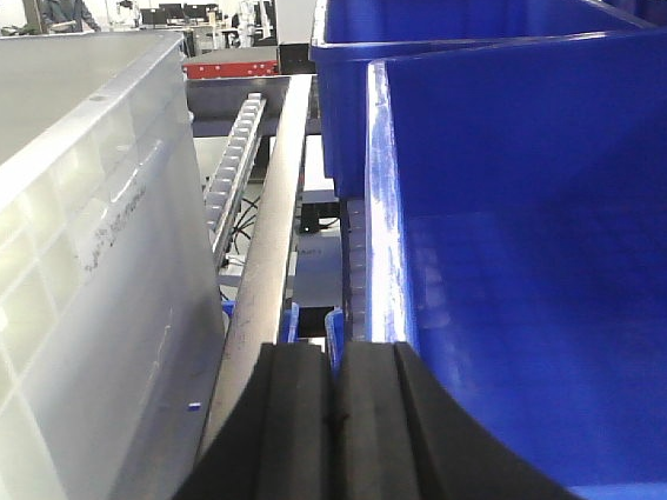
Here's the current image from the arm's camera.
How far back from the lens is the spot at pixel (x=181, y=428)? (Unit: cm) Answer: Approx. 35.4 cm
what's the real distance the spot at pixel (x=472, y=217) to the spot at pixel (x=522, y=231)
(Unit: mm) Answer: Approx. 54 mm
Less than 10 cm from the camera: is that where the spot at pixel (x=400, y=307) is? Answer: No
